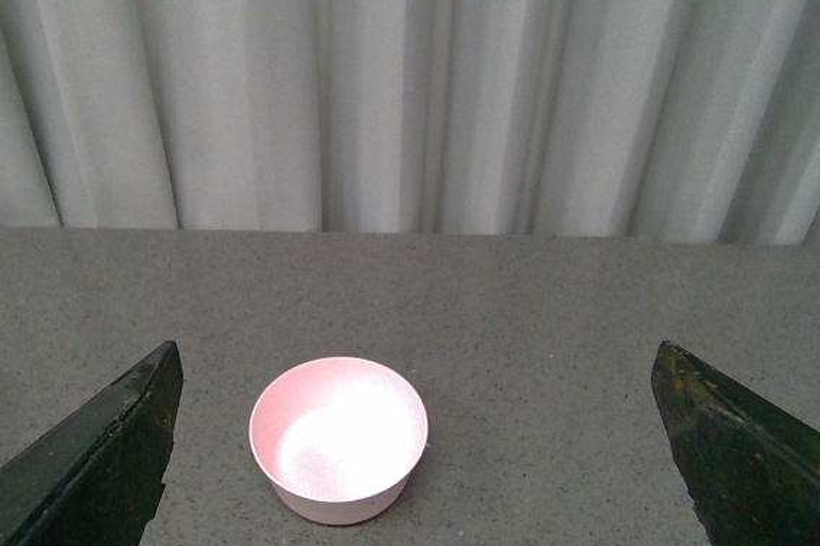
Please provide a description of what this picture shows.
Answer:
A pink bowl rests on a speckled grey surface between two dark gripper fingers, with a pale grey curtain in the background.
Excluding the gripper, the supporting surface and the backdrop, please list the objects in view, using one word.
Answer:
Bowl
How much more must the gripper move forward for its fingers to be level with the bowl located at x=339, y=438, in cm? Tell me briefly.
Answer:
22.0cm in the pointing direction.
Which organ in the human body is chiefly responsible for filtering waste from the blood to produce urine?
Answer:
The kidney filters waste from the blood to produce urine.
L/R offset to the bowl located at x=339, y=438 from the tips, in cm? Answer in a sentence.
Answer:
It comes to 2.3cm left.
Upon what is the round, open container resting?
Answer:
A speckled grey surface
